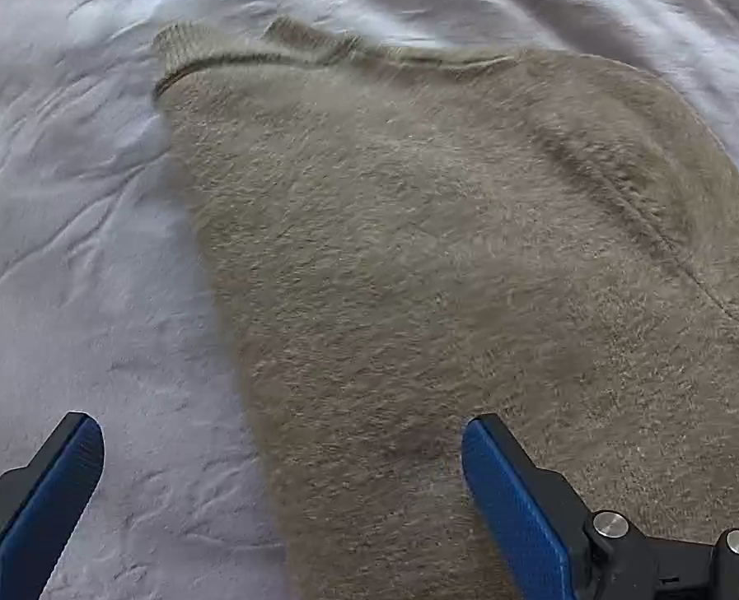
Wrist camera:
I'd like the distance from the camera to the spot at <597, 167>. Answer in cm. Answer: The spot at <597, 167> sits 20.3 centimeters from the camera.
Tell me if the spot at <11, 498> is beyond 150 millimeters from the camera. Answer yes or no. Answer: No
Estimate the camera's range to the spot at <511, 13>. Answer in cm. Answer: In this image, the depth of the spot at <511, 13> is roughly 25.7 centimeters.
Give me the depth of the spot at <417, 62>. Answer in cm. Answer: The distance from the camera to the spot at <417, 62> is 21.3 centimeters.
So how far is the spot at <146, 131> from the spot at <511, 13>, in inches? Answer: The actual distance between the spot at <146, 131> and the spot at <511, 13> is close to 8.5 inches.
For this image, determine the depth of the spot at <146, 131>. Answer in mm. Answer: From the lens, the spot at <146, 131> is about 188 millimeters away.
